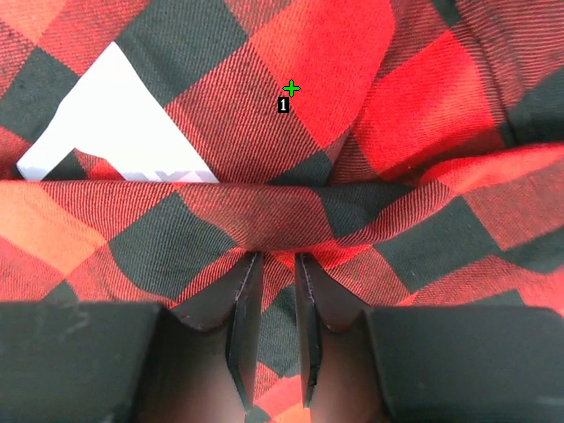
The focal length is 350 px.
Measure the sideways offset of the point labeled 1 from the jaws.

Right by 5 millimetres.

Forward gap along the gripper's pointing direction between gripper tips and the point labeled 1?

Approximately 21 millimetres.

